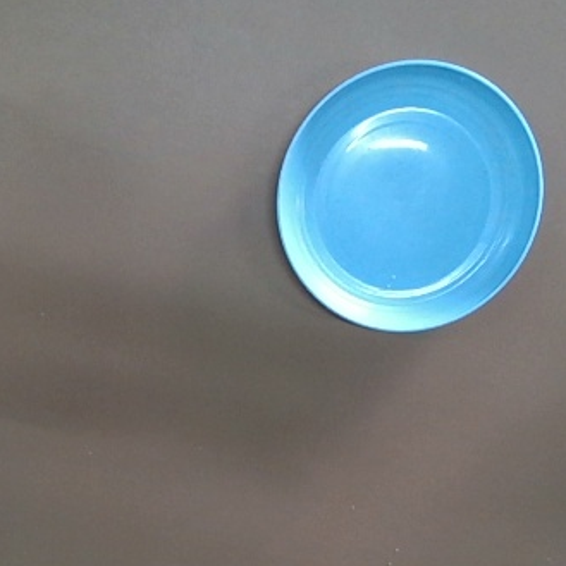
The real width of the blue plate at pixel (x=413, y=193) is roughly 19.9 cm.
